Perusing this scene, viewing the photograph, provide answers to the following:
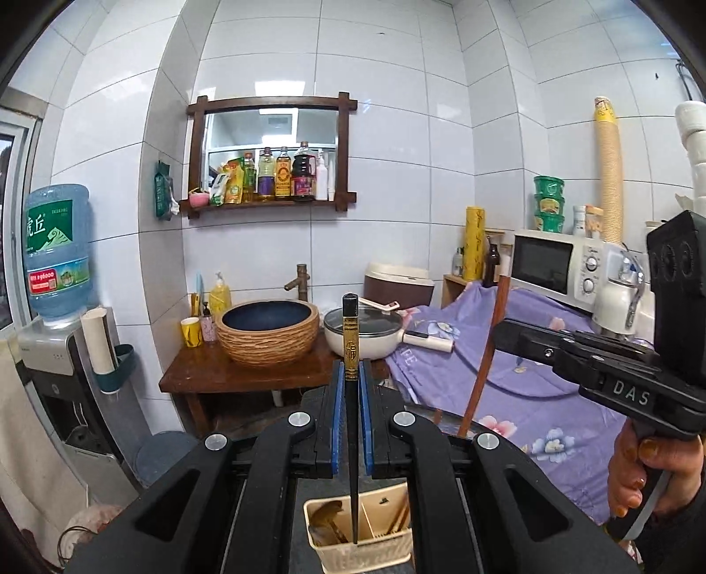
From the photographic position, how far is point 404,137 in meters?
1.151

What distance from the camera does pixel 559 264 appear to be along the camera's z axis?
769 mm

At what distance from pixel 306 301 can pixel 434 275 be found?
2.271 feet

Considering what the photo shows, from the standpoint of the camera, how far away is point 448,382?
0.836 meters

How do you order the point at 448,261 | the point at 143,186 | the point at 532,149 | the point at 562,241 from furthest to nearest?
the point at 448,261, the point at 532,149, the point at 562,241, the point at 143,186

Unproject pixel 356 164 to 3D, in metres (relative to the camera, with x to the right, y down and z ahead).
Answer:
(0.016, -0.603, 1.137)

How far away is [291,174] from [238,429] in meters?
0.927

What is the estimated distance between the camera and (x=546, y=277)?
0.835 meters

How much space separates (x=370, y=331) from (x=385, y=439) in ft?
2.624

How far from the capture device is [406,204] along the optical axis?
1.242m

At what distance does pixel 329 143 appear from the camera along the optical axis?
108.3cm

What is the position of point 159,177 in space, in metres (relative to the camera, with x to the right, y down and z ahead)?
(-0.663, -0.410, 0.690)

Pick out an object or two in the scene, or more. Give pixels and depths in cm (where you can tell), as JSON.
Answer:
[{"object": "purple floral cloth", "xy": [529, 379], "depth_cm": 71.1}, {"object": "woven basin", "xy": [268, 331], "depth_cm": 79.2}, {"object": "water dispenser", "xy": [58, 309]}, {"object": "cream utensil caddy", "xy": [362, 551]}, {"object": "black chopstick", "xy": [351, 335], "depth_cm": 10.9}, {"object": "wooden stand", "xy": [212, 375], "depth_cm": 78.1}]

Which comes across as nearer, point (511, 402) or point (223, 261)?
point (511, 402)

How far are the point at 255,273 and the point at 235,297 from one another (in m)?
0.142

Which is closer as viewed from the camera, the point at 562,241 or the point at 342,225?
the point at 562,241

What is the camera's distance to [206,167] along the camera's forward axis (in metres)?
0.974

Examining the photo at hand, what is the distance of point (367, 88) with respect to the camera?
1.037m
